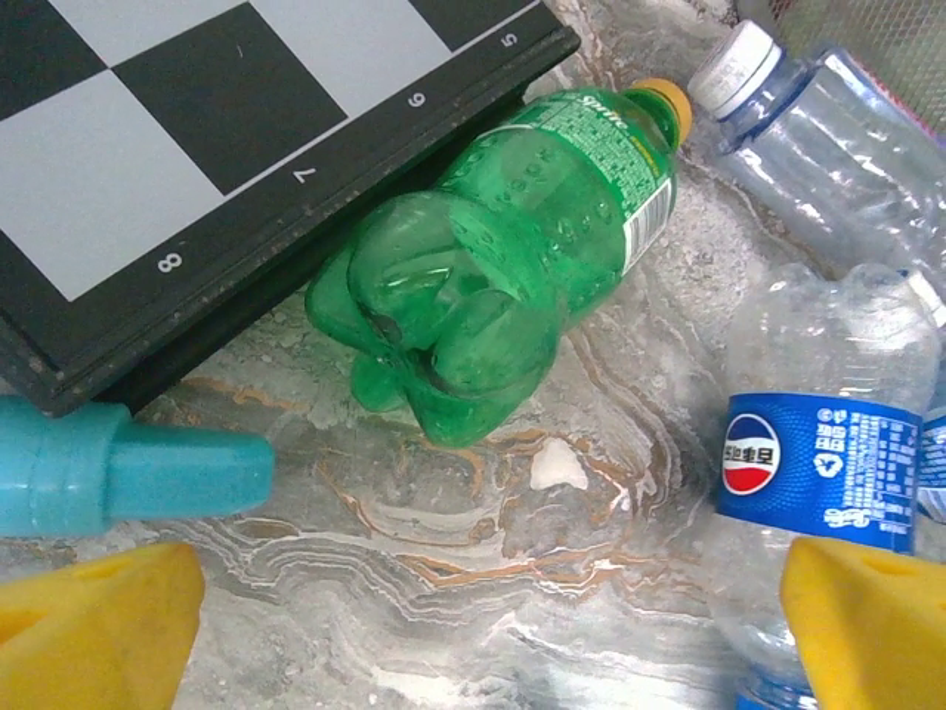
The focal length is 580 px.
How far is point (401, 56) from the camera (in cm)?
16.2
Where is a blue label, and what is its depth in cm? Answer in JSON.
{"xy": [816, 465], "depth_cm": 16.9}
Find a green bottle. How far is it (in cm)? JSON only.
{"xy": [458, 284], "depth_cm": 12.5}
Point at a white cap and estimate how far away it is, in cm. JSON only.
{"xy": [736, 67], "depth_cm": 21.2}
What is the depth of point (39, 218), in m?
0.124
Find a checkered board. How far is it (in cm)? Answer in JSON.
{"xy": [169, 124], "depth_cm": 13.7}
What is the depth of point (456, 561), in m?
0.180
